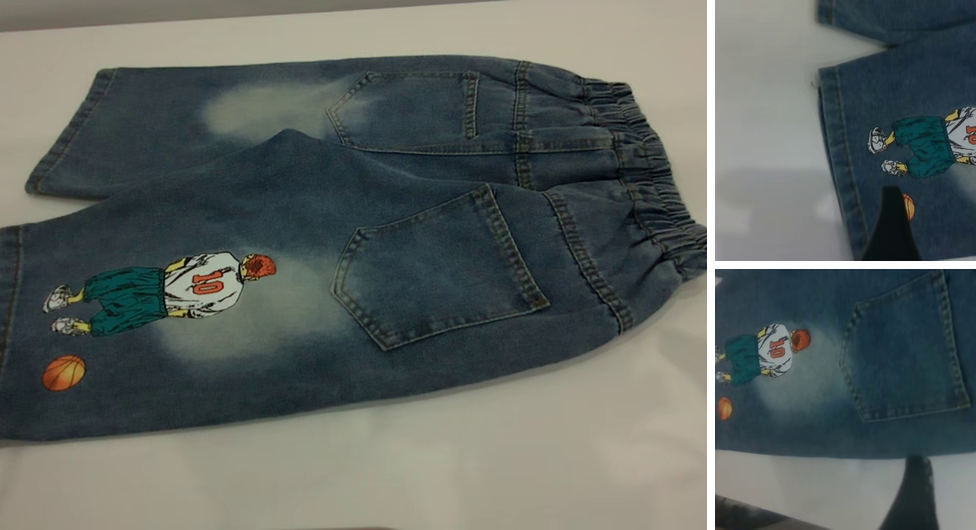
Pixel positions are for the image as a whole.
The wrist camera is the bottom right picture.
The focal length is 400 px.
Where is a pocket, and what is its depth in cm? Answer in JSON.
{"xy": [906, 345], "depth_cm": 34.4}
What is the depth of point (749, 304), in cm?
45.1
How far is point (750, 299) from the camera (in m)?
0.450
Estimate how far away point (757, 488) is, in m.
0.438
